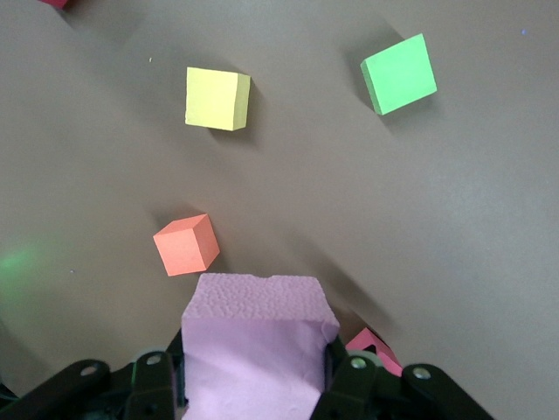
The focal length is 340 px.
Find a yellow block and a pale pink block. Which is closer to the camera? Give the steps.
Yellow block: pixel (216, 94), depth ~ 38.3 cm
Pale pink block: pixel (257, 334), depth ~ 12.4 cm
Comparison: 12.4 < 38.3
Answer: pale pink block
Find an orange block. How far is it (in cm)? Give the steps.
Pixel: (187, 244)
Edge pixels: (160, 255), (215, 237)
Size in the image = sqrt((215 - 160)**2 + (255 - 237)**2) = 58 px
True size ~ 7.9 cm
Depth = focal length * true size / size in the image = 340 * 7.9 / 58 = 46.3 cm
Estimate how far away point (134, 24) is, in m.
0.431
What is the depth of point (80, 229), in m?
0.538
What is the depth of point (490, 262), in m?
0.454
